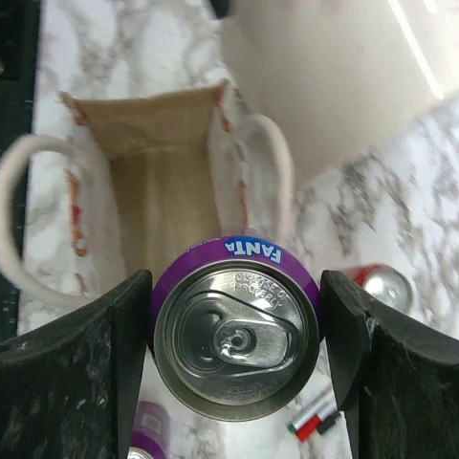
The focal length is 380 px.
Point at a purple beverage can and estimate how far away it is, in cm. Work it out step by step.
Position in the image: (236, 315)
Endpoints: (235, 236), (235, 420)
Span in the image = 420 - 236 = 184 px
Real span ≈ 6.0 cm
Distance = focal length × real span / span in the image = 380 × 6.0 / 184 = 12.4 cm
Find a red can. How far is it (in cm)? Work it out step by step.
Position in the image: (379, 279)
Endpoints: (360, 266), (411, 301)
Span in the image = √((411 - 360)² + (301 - 266)²) = 62 px
Real span ≈ 5.9 cm
Distance = focal length × real span / span in the image = 380 × 5.9 / 62 = 36.2 cm
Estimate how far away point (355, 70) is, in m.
0.264
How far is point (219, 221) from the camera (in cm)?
45.3
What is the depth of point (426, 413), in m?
0.062
